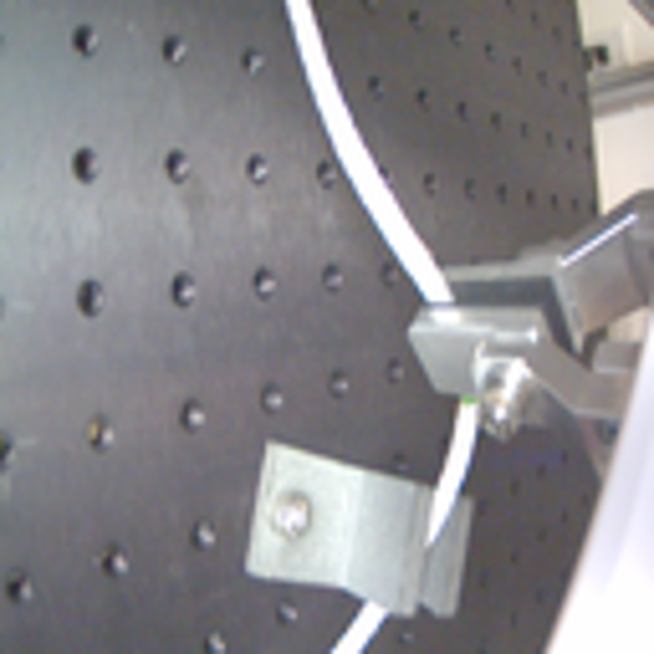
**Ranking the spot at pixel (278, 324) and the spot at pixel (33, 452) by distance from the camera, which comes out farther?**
spot at pixel (278, 324)

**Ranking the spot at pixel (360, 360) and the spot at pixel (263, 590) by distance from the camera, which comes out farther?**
spot at pixel (360, 360)

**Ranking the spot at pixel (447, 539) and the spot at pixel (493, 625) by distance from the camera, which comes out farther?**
spot at pixel (493, 625)

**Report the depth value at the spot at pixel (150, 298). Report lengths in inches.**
5.1

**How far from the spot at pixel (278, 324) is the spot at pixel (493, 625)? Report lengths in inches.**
5.9

